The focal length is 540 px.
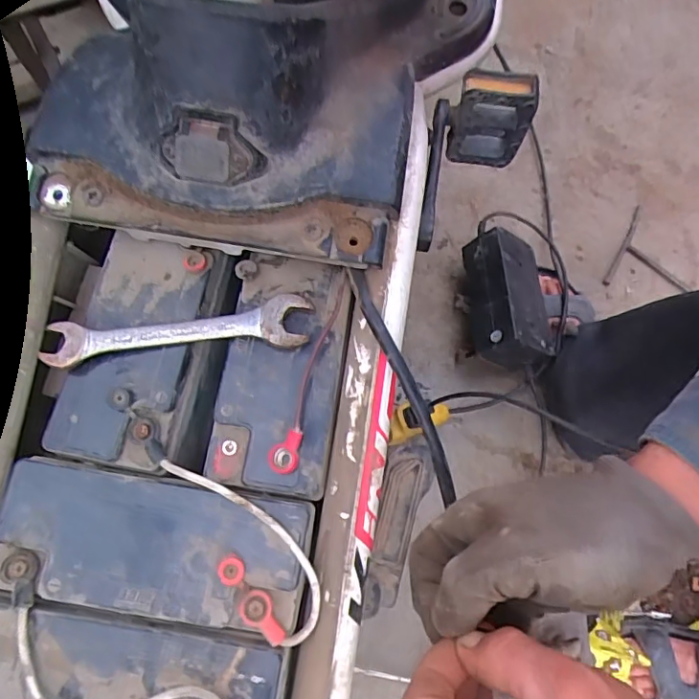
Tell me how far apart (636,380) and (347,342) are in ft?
1.259

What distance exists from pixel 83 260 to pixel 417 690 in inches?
13.59

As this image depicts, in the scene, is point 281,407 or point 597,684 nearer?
point 597,684

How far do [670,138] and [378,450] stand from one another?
3.305 ft

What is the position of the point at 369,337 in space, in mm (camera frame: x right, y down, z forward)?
(12, -7, 332)

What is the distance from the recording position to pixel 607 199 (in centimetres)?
94.1

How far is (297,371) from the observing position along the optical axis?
1.096ft

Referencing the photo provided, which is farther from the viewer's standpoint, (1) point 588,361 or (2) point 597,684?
(1) point 588,361

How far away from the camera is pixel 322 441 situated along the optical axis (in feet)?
1.067

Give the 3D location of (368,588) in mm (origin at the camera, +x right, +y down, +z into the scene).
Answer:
(13, 161, 362)

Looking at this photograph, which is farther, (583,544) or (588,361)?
(588,361)

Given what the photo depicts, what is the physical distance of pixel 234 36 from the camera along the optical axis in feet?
0.932

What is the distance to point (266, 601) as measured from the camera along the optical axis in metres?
0.298

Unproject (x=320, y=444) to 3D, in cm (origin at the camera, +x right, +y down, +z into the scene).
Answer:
(-1.8, 5.7, 32.5)

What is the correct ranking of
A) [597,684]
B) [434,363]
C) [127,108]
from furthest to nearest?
[434,363] > [127,108] > [597,684]

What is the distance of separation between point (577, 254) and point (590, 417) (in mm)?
351

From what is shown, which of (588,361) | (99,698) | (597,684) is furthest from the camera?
(588,361)

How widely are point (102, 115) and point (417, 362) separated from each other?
0.528 metres

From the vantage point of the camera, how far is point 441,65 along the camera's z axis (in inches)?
18.91

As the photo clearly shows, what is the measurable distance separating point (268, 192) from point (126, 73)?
0.122 m

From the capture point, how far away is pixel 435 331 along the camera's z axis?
788mm

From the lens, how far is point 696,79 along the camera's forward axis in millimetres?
1112

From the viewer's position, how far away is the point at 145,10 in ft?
0.953
